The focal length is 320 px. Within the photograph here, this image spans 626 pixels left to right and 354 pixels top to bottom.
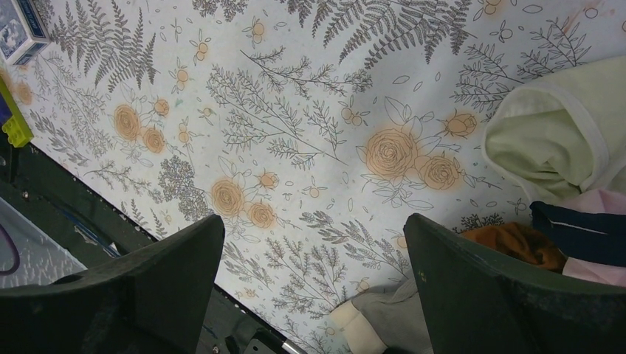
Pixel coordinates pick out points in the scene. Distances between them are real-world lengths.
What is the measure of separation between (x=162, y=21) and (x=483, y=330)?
0.349 m

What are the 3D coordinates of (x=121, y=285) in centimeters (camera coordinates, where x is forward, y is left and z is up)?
(7.2, 4.4, -2.4)

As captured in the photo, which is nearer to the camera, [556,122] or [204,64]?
[556,122]

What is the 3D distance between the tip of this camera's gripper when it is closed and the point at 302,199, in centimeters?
15.0

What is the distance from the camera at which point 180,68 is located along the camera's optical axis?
30.9cm

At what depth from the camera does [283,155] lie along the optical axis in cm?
29.4

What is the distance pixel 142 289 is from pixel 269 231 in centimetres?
24.3

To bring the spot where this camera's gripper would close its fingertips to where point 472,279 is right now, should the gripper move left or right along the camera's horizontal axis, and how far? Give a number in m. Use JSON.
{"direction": "right", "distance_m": 0.043}

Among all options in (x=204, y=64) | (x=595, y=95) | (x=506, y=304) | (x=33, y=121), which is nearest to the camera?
(x=506, y=304)

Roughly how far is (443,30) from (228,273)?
31.2cm

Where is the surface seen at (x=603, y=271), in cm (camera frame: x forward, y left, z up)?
(16.1, -14.6, -4.6)

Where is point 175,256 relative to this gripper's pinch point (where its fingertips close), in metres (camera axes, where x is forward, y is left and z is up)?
(-0.051, 0.043, -0.005)

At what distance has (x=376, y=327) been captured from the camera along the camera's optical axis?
29.4cm

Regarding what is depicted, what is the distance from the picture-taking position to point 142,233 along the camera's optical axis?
0.390 meters

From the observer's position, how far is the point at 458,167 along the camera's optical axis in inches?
9.57

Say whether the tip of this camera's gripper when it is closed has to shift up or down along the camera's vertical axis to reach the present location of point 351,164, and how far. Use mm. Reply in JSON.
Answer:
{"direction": "up", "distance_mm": 32}

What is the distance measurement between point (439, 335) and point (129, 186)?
380 mm

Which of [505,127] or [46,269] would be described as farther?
[46,269]

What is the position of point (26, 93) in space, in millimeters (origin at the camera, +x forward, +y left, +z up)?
(402, 369, 111)

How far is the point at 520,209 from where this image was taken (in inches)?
9.25

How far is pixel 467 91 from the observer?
0.228 m

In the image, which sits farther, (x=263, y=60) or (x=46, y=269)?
(x=46, y=269)

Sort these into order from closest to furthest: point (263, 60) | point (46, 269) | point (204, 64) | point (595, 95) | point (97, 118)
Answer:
point (595, 95)
point (263, 60)
point (204, 64)
point (97, 118)
point (46, 269)

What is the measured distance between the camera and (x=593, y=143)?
7.50 inches

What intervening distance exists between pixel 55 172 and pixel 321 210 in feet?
1.233

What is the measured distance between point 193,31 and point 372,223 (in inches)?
9.47

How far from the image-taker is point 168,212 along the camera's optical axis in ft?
1.198
